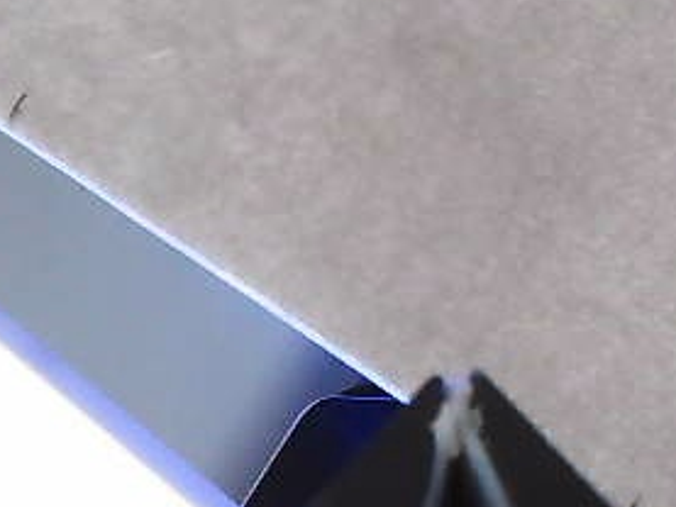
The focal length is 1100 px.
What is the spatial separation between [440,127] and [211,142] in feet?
0.228

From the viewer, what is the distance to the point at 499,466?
0.104m

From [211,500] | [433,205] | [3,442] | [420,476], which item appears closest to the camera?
[420,476]

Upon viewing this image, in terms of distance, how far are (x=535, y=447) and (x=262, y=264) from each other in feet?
0.647

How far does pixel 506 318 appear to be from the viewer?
0.883 feet

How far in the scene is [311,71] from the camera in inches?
12.07

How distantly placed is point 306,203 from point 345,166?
1.5 centimetres

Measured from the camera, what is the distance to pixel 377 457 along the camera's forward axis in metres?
0.108

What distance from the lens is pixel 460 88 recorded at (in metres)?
0.286

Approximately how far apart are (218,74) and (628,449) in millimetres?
157

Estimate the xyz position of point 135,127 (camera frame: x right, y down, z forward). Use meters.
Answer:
(-0.059, -0.037, 0.329)

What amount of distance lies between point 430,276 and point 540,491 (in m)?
0.180

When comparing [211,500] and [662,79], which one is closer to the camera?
[662,79]

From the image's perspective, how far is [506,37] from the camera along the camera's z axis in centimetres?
28.3

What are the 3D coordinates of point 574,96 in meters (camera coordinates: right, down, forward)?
(0.060, -0.040, 0.271)

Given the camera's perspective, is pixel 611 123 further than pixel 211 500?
No

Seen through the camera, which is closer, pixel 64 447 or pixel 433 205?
pixel 433 205

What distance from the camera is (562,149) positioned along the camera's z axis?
270 mm

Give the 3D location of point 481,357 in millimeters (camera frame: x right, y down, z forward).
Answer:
(35, 26, 270)

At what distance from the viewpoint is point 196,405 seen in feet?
3.962

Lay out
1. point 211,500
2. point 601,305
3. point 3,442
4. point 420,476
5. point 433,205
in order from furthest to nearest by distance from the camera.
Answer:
1. point 3,442
2. point 211,500
3. point 433,205
4. point 601,305
5. point 420,476

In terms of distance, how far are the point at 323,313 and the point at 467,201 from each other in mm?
48

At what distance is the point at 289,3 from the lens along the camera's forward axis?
314 mm
